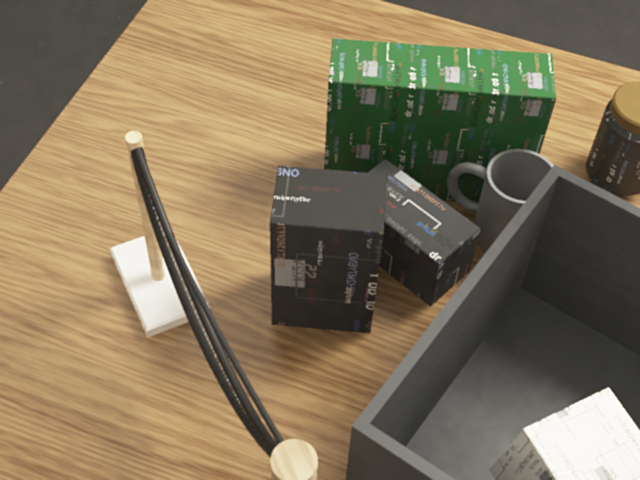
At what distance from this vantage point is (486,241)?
3.195ft

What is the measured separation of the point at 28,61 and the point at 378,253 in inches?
56.48

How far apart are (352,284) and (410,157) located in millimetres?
175

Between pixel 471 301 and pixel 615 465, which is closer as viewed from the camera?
pixel 615 465

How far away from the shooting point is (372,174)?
2.753 ft

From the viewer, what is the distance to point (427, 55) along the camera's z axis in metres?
0.93

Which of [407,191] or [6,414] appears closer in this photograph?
[6,414]

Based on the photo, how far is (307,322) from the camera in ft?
3.02

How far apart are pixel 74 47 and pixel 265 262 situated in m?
1.27

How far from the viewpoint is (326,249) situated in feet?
2.71

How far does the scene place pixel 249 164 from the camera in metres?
1.05

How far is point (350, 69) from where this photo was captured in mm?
912

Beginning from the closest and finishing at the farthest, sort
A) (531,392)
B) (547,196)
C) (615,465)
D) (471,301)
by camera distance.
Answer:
(615,465)
(471,301)
(547,196)
(531,392)

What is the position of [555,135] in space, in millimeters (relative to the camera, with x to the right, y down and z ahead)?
(258, -115, 1086)

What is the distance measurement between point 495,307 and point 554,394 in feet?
0.31

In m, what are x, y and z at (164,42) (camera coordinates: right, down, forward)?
(-0.182, -0.231, 1.159)

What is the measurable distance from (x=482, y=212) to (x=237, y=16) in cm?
42.2

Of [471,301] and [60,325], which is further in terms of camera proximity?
[60,325]

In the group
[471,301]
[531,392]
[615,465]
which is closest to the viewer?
[615,465]

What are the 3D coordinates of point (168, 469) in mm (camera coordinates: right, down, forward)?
(-128, 195, 840)

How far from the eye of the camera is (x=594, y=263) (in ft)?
2.86

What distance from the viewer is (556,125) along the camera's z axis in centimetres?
109.5

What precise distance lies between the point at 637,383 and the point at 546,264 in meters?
0.14
